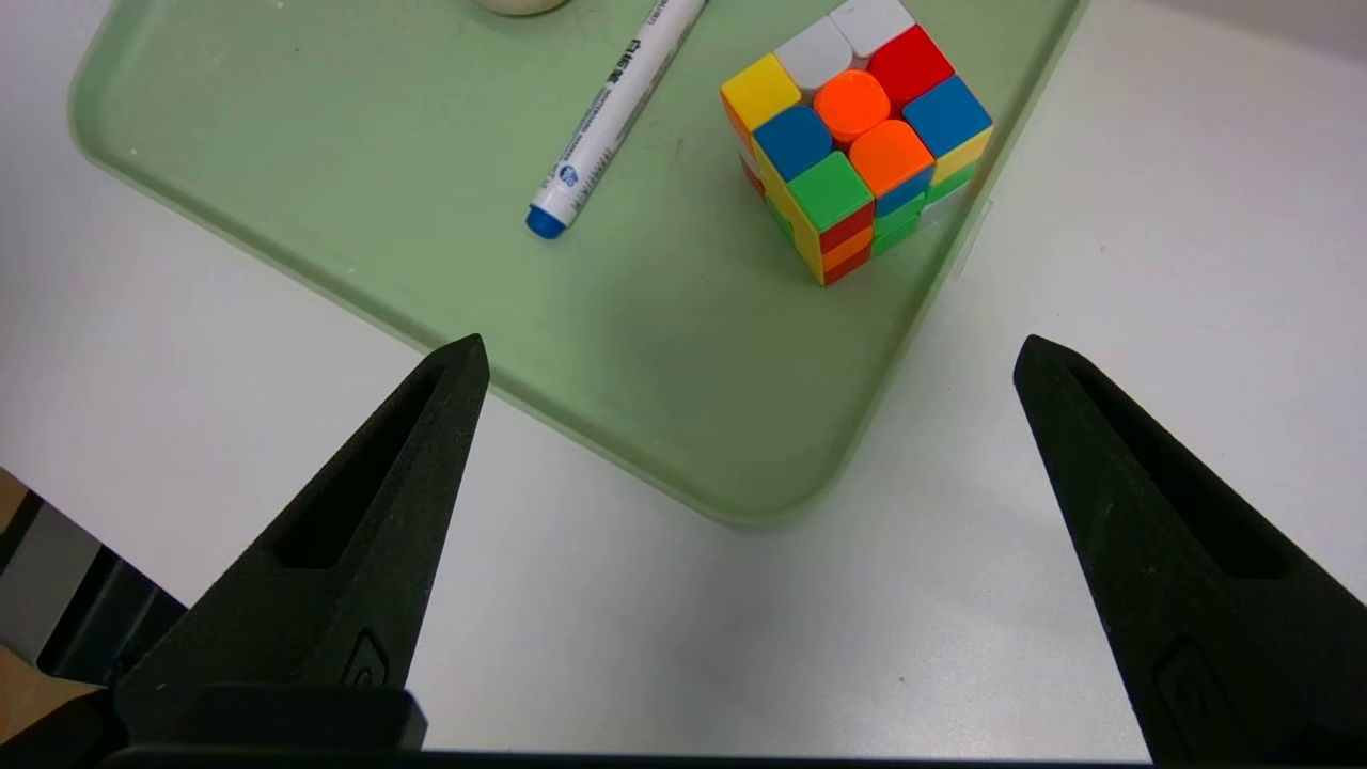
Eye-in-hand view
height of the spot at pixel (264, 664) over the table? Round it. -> Its height is 19 centimeters.
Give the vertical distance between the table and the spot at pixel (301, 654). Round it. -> It's 19 centimeters up.
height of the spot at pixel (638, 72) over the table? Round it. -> It's 2 centimeters up.
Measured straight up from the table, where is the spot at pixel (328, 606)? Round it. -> Its height is 18 centimeters.
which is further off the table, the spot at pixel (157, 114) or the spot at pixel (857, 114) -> The spot at pixel (857, 114) is higher.
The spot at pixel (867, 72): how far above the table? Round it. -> Its height is 6 centimeters.
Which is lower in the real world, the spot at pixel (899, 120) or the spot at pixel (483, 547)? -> It's the spot at pixel (483, 547).
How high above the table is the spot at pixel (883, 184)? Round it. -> Its height is 6 centimeters.
